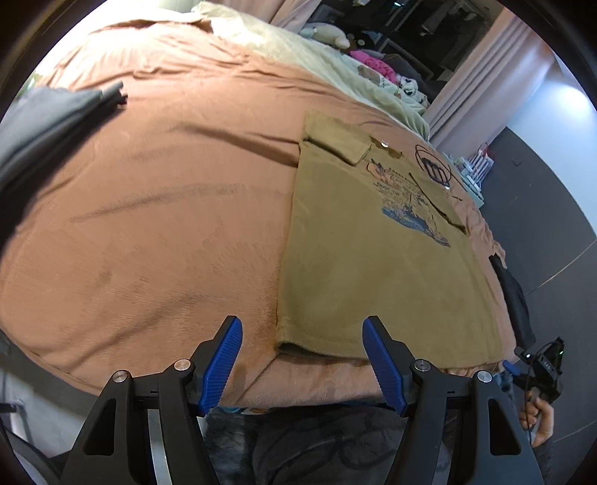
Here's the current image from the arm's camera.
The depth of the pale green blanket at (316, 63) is 77.9 centimeters.
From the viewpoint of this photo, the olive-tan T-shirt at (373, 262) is 27.2 centimeters away.
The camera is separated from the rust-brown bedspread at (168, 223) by 18.4 centimeters.
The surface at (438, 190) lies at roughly 62.6 centimeters from the camera.
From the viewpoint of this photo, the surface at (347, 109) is 65.5 centimeters away.
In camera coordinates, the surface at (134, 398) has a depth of 5.4 centimeters.
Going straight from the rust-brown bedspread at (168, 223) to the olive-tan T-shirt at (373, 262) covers 23.0 centimeters.
